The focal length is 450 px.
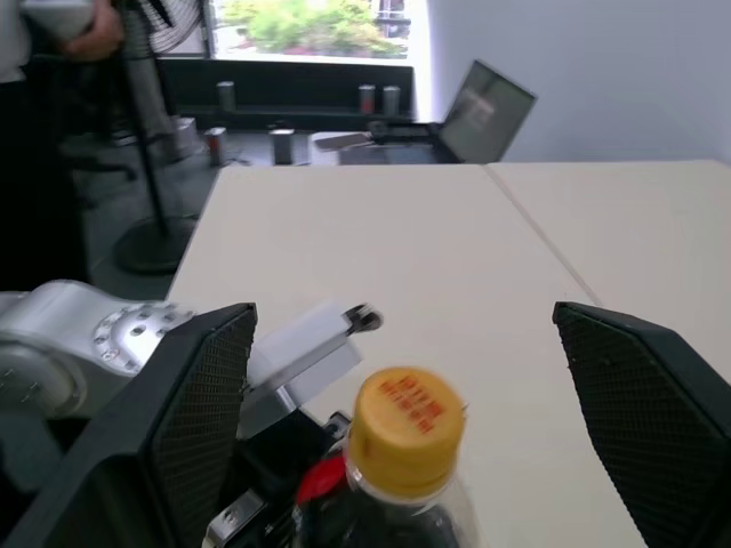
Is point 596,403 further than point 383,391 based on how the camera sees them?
No

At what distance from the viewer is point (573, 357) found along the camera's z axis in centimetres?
9.5

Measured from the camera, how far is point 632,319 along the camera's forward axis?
0.08 m

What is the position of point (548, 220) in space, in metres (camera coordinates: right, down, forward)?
(0.222, -0.062, 0.523)

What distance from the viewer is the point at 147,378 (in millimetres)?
67

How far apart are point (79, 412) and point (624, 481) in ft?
0.80

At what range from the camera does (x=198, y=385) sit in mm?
71

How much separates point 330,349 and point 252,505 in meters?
0.07

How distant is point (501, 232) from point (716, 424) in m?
0.46

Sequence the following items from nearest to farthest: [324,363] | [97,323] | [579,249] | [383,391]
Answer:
[383,391]
[324,363]
[97,323]
[579,249]

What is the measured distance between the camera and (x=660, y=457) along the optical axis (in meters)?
0.07

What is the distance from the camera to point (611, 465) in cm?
8.1

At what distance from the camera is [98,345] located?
0.693 feet

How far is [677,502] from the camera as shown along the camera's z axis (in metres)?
0.07

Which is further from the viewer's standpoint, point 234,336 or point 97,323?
point 97,323

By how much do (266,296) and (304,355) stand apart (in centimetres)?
24.4

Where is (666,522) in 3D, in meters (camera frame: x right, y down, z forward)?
(0.047, 0.038, 0.068)

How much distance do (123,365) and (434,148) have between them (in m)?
0.82

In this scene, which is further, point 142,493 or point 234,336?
point 234,336

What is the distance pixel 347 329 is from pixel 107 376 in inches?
4.63

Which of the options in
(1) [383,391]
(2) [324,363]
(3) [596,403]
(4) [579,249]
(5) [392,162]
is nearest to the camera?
(3) [596,403]

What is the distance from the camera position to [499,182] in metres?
0.61

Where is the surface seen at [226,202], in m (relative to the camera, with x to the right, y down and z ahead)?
(-0.161, -0.087, 0.549)
